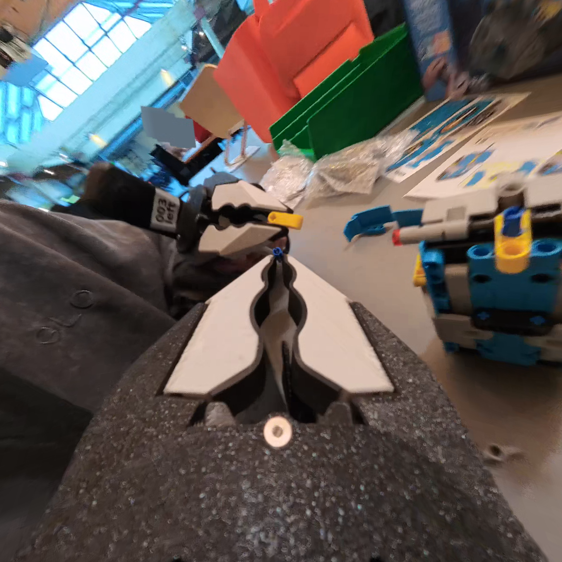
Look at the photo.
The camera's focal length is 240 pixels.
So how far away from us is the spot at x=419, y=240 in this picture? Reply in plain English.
The range from the camera to the spot at x=419, y=240 is 4.0 inches.
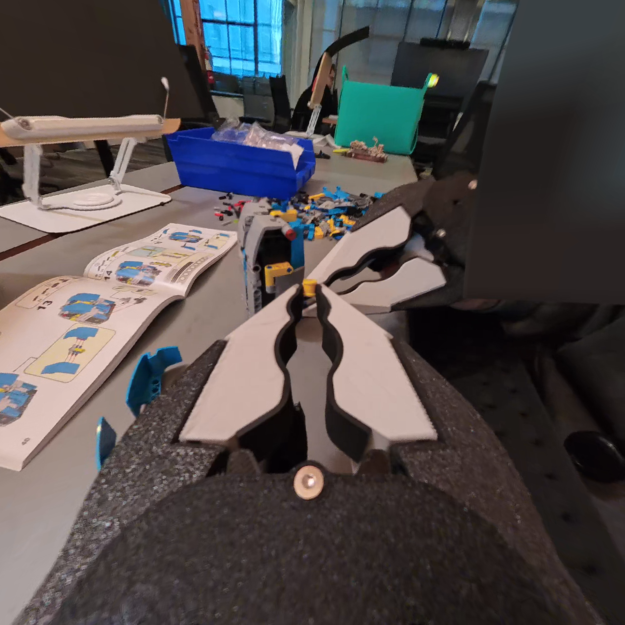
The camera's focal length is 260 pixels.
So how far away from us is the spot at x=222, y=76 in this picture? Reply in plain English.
The range from the camera to the spot at x=222, y=76 is 187.3 inches.
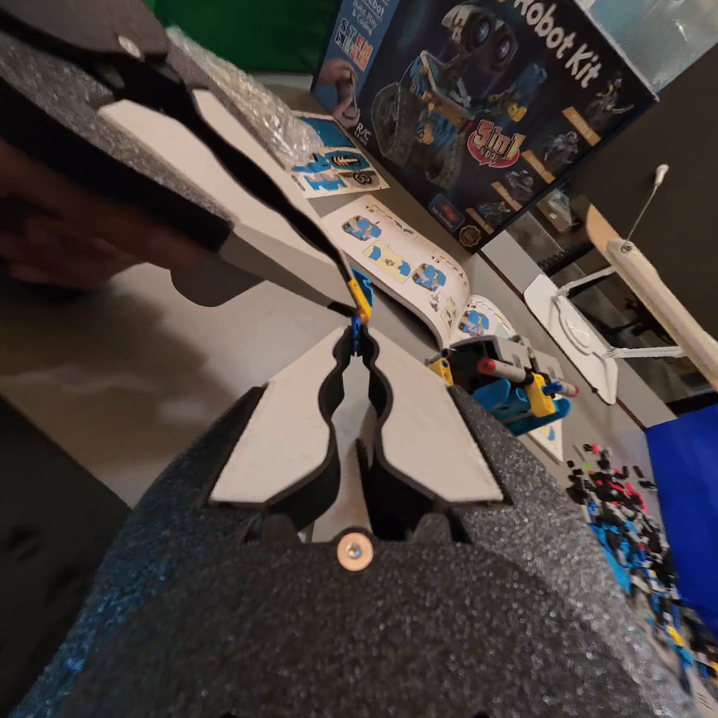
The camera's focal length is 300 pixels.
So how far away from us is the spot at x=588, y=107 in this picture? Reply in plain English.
The range from the camera to the spot at x=588, y=107 is 11.8 inches.
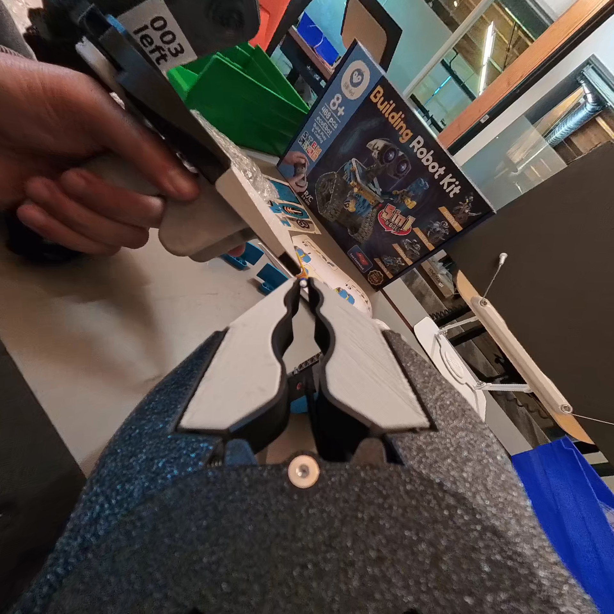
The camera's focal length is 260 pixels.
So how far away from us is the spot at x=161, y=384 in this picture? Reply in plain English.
The range from the camera to the spot at x=161, y=384 is 2.9 inches.
